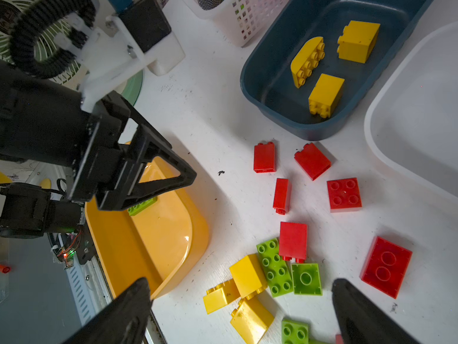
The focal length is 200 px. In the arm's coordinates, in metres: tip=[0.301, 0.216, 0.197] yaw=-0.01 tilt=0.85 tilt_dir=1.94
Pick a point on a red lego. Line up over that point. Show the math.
Red lego: pixel (385, 266)
Going straight down, the gripper lands at: (290, 261)
Error right in the image: about 0.098 m
Error up in the image: about -0.003 m
Image right, in the arm's axes = (cos(yaw), sin(yaw)) = (cos(-0.01), sin(-0.01)) = (1.000, -0.010)
Image up, in the arm's axes = (-sin(yaw), cos(yaw)) = (0.010, 1.000)
Move = error right * image right + error up * image up = 0.098 * (1.000, -0.010) + (-0.003) * (0.010, 1.000) = (0.098, -0.004) m
Goal = tip + move = (0.301, 0.216) + (0.098, -0.004) = (0.399, 0.212) m
Distance to move = sqrt(0.098^2 + (-0.004)^2) = 0.098 m
Already lined up (within 0.02 m)? 0.098 >= 0.02, so no
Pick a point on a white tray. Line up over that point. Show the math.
White tray: pixel (442, 115)
Going straight down, the gripper lands at: (290, 261)
Error right in the image: about 0.185 m
Error up in the image: about 0.155 m
Image right, in the arm's axes = (cos(yaw), sin(yaw)) = (cos(-0.01), sin(-0.01)) = (1.000, -0.010)
Image up, in the arm's axes = (-sin(yaw), cos(yaw)) = (0.010, 1.000)
Move = error right * image right + error up * image up = 0.185 * (1.000, -0.010) + 0.155 * (0.010, 1.000) = (0.187, 0.153) m
Goal = tip + move = (0.301, 0.216) + (0.187, 0.153) = (0.488, 0.369) m
Distance to move = sqrt(0.187^2 + 0.153^2) = 0.242 m
Already lined up (within 0.02 m)? 0.242 >= 0.02, so no
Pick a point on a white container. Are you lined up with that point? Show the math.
White container: pixel (240, 17)
Going straight down, the gripper lands at: (290, 261)
Error right in the image: about -0.054 m
Error up in the image: about 0.370 m
Image right, in the arm's axes = (cos(yaw), sin(yaw)) = (cos(-0.01), sin(-0.01)) = (1.000, -0.010)
Image up, in the arm's axes = (-sin(yaw), cos(yaw)) = (0.010, 1.000)
Move = error right * image right + error up * image up = -0.054 * (1.000, -0.010) + 0.370 * (0.010, 1.000) = (-0.050, 0.371) m
Goal = tip + move = (0.301, 0.216) + (-0.050, 0.371) = (0.251, 0.587) m
Distance to move = sqrt((-0.050)^2 + 0.371^2) = 0.374 m
Lined up (within 0.02 m)? 0.374 >= 0.02, so no
